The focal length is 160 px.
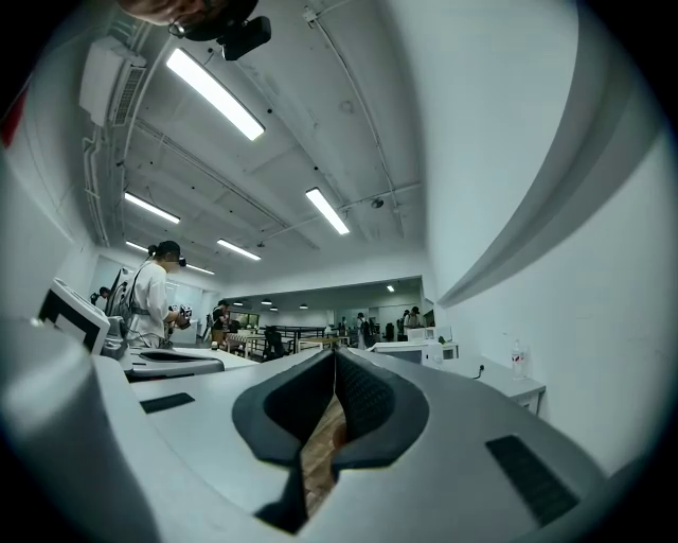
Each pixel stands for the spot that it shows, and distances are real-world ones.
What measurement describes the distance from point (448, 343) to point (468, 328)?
0.817m

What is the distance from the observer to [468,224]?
875 mm

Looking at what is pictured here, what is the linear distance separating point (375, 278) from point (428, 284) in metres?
1.168

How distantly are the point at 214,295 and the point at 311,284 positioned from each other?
438.7 centimetres

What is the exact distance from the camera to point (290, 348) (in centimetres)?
404.9

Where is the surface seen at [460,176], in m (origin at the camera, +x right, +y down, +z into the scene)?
(0.799, -0.603, 0.807)

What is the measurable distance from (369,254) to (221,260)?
18.790 feet

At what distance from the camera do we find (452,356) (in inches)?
74.35

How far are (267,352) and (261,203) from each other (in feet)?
11.234

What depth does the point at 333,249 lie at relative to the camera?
4.377 metres

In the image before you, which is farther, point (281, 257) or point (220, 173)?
point (281, 257)

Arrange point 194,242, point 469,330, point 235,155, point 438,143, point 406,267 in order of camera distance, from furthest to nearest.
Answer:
1. point 194,242
2. point 406,267
3. point 235,155
4. point 469,330
5. point 438,143

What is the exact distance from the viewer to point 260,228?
12.812 feet

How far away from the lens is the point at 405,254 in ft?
11.365

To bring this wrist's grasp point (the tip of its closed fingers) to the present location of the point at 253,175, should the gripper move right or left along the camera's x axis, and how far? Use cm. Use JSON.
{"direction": "left", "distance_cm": 137.3}

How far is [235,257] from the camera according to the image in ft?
18.447

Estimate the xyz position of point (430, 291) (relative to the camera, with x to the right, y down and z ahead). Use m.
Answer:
(1.903, 0.450, 2.996)

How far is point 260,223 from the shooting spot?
146.21 inches

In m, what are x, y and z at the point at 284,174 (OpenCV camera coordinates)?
(-0.852, -1.518, 2.285)

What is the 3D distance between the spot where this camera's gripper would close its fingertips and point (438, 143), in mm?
1567

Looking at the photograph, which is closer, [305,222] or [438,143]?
[438,143]

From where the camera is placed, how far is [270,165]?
2111mm

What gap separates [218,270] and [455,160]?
743.4cm

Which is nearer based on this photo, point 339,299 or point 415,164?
point 415,164

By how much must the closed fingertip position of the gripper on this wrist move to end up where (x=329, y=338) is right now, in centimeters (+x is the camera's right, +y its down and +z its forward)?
(-21.0, 194.3, 426.2)

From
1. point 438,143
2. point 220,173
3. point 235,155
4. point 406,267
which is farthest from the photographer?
point 406,267

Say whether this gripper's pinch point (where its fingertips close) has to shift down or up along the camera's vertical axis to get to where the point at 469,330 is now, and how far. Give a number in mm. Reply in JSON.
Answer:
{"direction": "down", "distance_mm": 626}
